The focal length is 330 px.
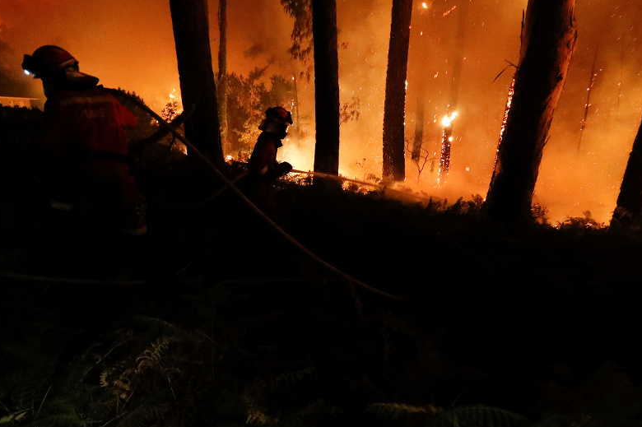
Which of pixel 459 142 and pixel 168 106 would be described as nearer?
pixel 168 106

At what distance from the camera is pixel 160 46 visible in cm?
3730

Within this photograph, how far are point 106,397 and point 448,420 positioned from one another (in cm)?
179

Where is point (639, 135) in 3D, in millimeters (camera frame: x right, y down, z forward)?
(6505, -1602, 6905)

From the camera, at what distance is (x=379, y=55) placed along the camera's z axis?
34.0 m

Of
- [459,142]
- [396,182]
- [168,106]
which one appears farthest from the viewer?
[459,142]

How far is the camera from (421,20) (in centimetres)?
3284

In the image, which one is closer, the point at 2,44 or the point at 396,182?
the point at 396,182

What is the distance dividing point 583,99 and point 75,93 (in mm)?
35230

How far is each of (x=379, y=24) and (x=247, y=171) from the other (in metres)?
34.3

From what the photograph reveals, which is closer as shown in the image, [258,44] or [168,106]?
[168,106]

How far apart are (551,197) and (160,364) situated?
3537 centimetres

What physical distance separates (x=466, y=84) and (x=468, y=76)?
78cm

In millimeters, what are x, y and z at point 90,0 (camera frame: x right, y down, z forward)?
(-25137, -23298, 36619)

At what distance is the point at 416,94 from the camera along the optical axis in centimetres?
3315

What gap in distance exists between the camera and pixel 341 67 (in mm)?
34541

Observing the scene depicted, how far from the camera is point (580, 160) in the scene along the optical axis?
28764 millimetres

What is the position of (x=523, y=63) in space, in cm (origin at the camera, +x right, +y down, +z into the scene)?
(302, -224, 505)

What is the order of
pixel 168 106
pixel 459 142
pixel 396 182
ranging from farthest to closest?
pixel 459 142 > pixel 168 106 > pixel 396 182

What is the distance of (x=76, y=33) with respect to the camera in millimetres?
36244

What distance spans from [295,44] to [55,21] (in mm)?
36798

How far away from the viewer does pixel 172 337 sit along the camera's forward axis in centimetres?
202

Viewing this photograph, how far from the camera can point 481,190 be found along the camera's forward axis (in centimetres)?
3215
